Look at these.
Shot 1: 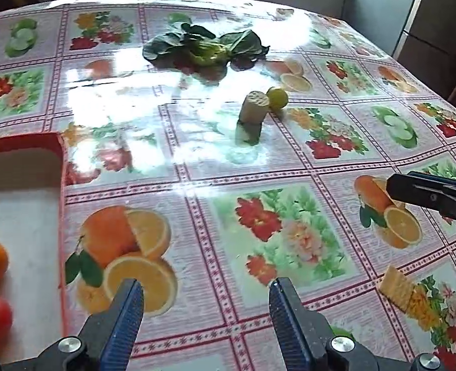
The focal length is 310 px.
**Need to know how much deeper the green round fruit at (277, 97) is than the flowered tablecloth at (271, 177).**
72 mm.

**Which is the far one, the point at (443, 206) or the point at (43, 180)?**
The point at (43, 180).

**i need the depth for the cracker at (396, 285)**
221 mm.

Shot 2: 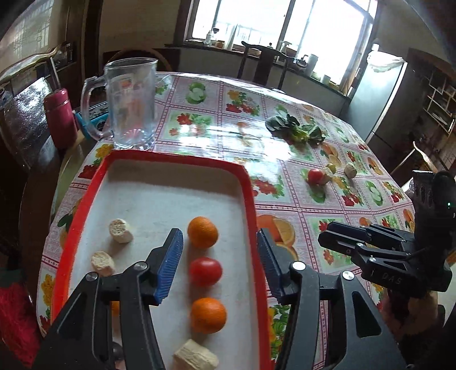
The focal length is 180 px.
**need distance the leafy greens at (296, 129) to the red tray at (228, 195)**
276 mm.

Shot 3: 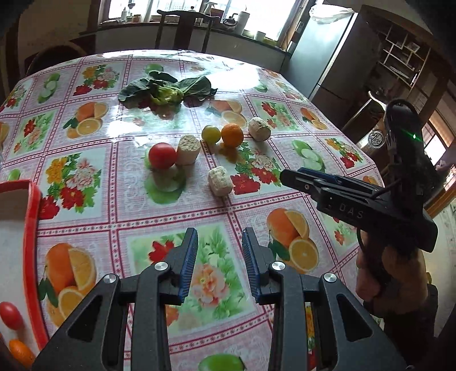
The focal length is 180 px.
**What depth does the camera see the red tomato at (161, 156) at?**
182 mm.

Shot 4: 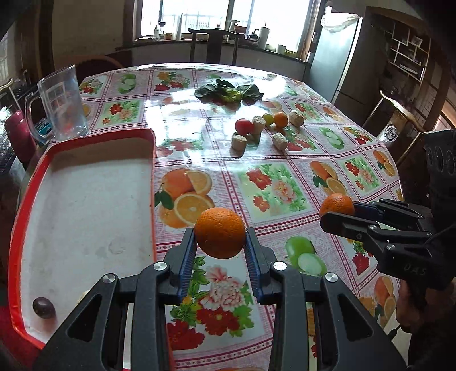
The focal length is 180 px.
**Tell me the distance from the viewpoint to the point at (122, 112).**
326 mm.

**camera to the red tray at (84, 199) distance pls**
182 mm.

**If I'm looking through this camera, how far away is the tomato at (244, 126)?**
300 mm.

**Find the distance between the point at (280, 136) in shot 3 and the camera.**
309 mm.

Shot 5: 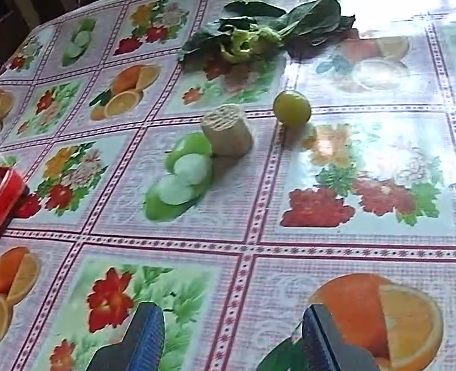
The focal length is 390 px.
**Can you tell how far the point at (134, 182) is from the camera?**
288 mm.

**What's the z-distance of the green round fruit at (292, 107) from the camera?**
263 mm.

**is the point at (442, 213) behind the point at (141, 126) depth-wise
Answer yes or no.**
No.

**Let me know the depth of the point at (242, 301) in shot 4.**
142 mm.

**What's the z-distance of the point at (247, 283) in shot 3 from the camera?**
151 mm.

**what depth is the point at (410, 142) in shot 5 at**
232 mm.

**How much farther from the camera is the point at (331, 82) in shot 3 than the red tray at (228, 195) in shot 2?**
748 mm.

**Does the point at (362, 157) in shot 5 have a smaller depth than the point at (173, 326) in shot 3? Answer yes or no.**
No.

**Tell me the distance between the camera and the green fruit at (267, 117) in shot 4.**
346 mm.

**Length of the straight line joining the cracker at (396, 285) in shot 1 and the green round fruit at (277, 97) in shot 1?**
240 mm.

